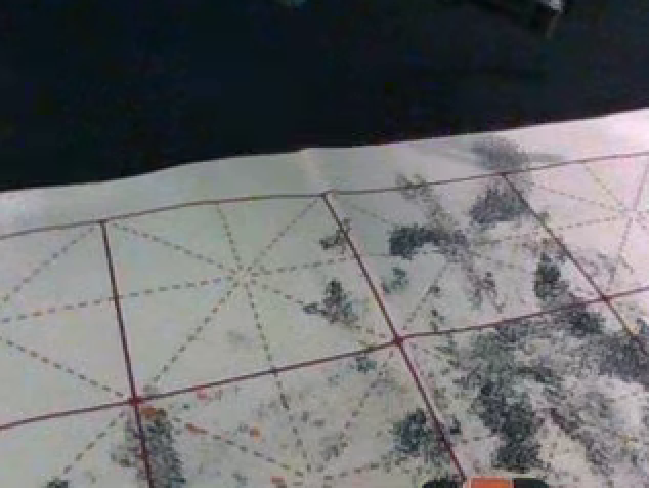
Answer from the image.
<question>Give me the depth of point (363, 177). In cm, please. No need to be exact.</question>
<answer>40cm</answer>
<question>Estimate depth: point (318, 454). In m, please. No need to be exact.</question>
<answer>0.28m</answer>
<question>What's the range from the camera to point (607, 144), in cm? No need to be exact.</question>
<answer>44cm</answer>
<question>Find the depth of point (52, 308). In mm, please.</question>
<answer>327mm</answer>
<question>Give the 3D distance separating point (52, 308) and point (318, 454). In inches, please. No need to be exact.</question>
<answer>5in</answer>
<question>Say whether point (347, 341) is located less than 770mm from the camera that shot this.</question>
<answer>Yes</answer>
